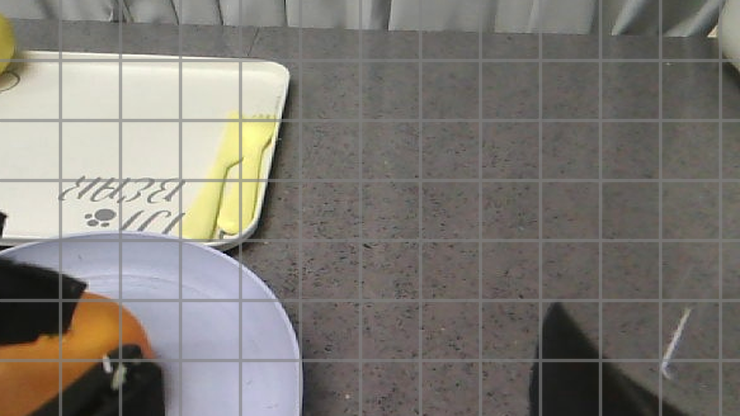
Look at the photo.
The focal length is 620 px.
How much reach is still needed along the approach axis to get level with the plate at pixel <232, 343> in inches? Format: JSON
{"value_in": 7.4}
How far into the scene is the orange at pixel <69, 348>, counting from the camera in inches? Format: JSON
{"value_in": 10.4}
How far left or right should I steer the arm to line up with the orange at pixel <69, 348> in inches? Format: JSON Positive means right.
{"right_in": -4.4}
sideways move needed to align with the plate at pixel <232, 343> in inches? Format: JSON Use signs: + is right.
{"right_in": -2.2}
